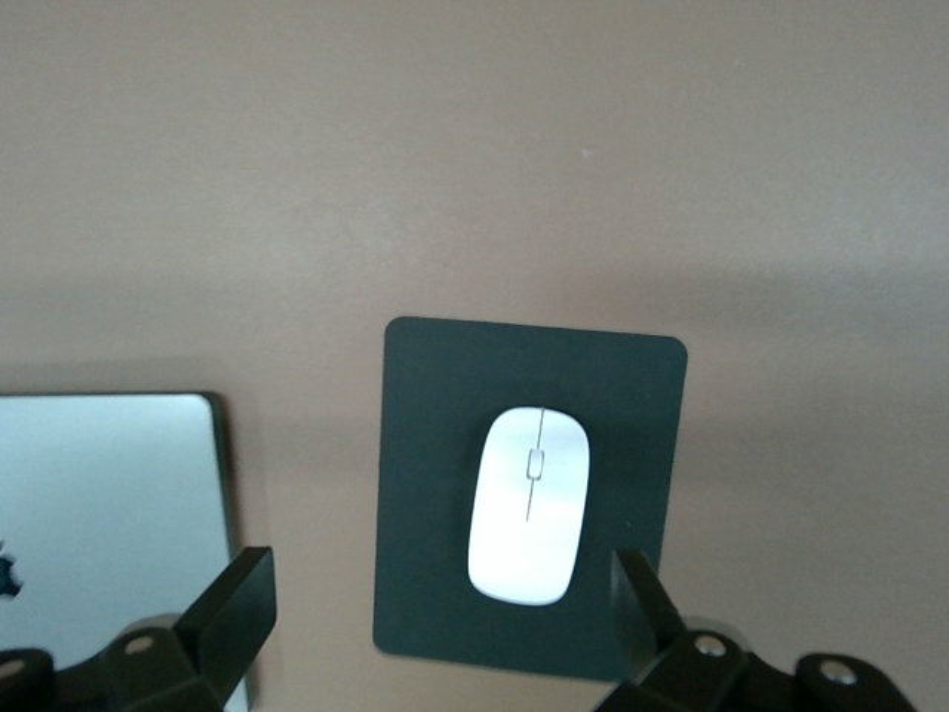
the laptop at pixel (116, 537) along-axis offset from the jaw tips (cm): 17.3
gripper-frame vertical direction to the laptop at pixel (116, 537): down
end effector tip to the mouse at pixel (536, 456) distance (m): 0.141
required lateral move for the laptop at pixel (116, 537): left
